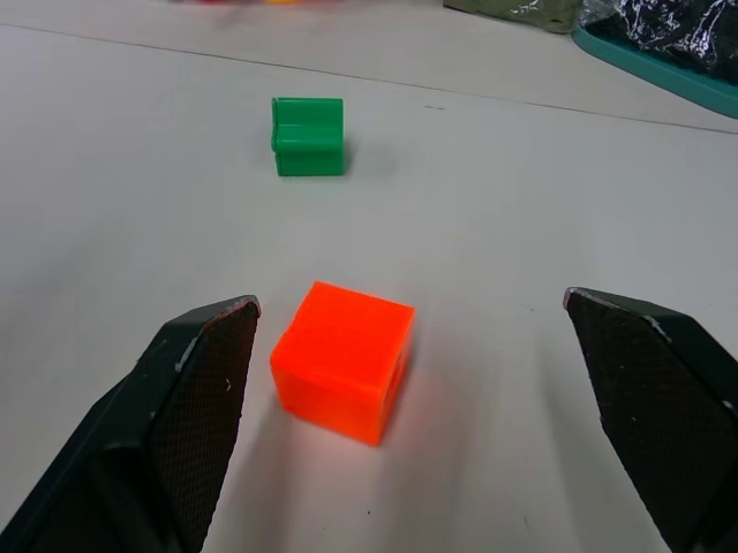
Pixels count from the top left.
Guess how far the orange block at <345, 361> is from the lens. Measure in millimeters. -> 106 mm.
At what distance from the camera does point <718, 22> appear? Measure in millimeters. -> The camera is 269 mm from point <718, 22>.
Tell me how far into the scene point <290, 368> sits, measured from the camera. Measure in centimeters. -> That's 10.7 cm.
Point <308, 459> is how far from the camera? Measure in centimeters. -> Close to 11.7 cm.
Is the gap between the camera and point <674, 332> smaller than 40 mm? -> no
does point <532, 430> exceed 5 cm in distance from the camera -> yes
